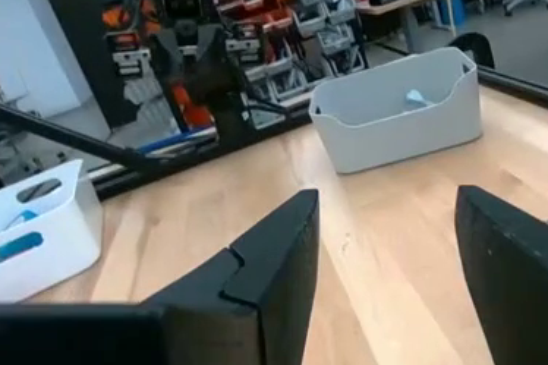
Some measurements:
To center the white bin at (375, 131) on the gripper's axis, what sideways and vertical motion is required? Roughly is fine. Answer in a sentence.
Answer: You'd move 27 millimetres right and 135 millimetres down.
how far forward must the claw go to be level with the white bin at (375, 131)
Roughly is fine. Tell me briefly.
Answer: 392 millimetres ahead.
